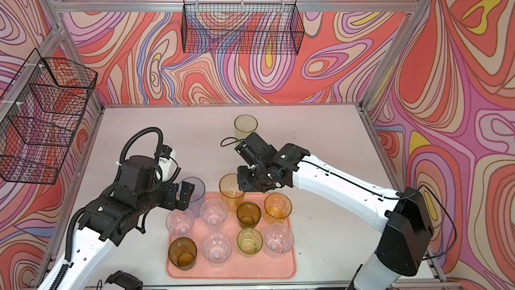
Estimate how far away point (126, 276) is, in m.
0.681
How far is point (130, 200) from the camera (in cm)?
54.2
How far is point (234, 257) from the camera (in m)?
0.832
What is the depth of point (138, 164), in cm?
54.1
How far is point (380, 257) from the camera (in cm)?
49.3
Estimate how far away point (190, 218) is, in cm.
86.0
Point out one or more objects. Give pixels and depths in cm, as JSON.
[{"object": "tall pale blue cup", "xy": [195, 206], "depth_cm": 84.9}, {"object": "clear cup", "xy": [278, 238], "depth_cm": 85.4}, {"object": "clear cup", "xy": [180, 223], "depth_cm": 88.4}, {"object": "short yellow cup", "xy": [277, 207], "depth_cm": 92.1}, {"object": "short bright green cup", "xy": [250, 241], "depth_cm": 85.1}, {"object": "pink plastic tray", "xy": [221, 244], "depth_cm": 83.1}]
